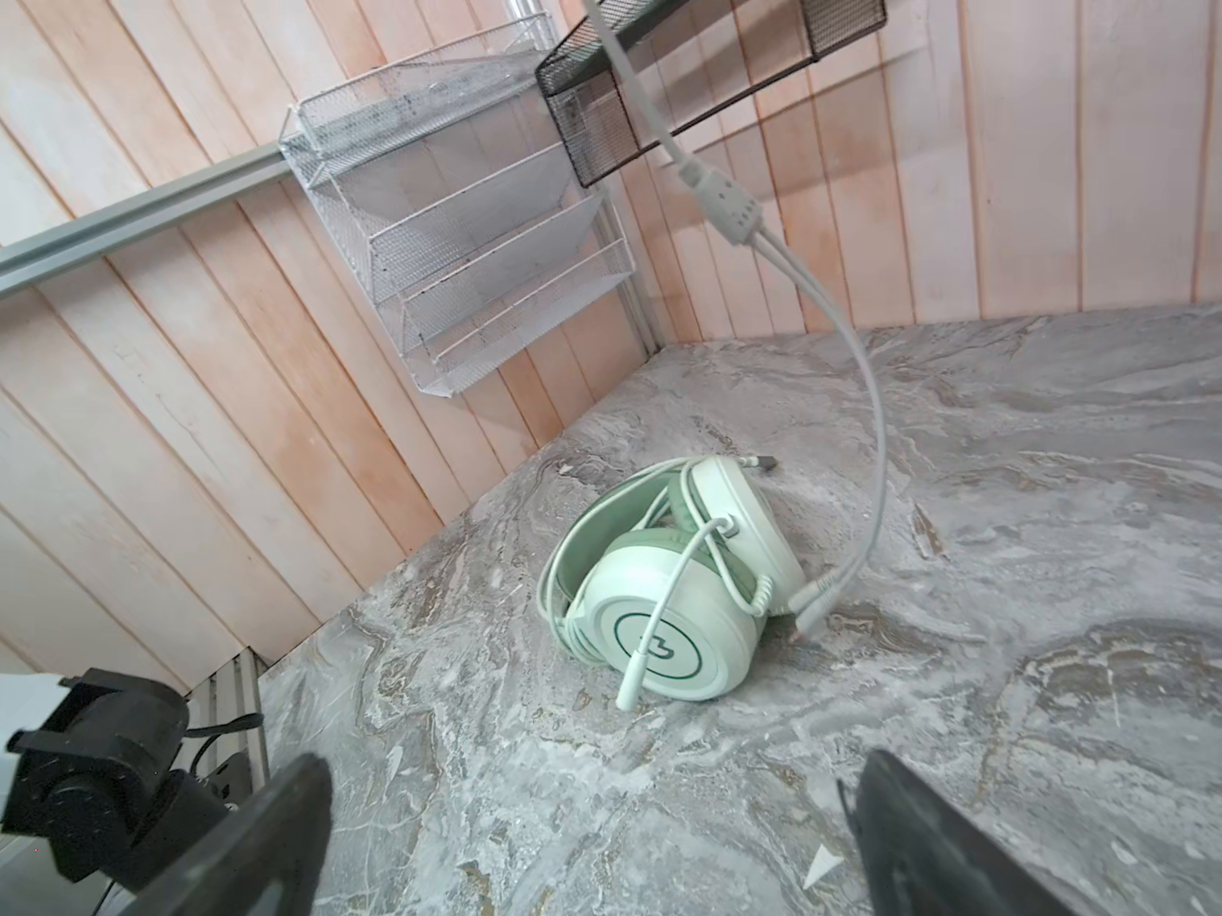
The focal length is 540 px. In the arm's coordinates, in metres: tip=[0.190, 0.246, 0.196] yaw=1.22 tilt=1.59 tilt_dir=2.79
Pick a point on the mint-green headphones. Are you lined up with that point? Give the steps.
Mint-green headphones: pixel (678, 622)
Spot straight below the gripper: below the picture
Gap right in the picture ≈ 0.000 m
Gap up in the picture ≈ 0.157 m
Picture right, in the arm's axes = (cos(yaw), sin(yaw)) = (cos(1.22), sin(1.22)) = (0.344, 0.939)
Picture up, in the arm's axes = (-sin(yaw), cos(yaw)) = (-0.939, 0.344)
Move = gap right * picture right + gap up * picture up = 0.000 * (0.344, 0.939) + 0.157 * (-0.939, 0.344) = (-0.147, 0.054) m
New position = tip + move = (0.190, 0.246) + (-0.147, 0.054) = (0.043, 0.300) m
Distance to move = sqrt((-0.147)^2 + 0.054^2) = 0.157 m
Lined up (within 0.02 m)? 0.157 >= 0.02, so no
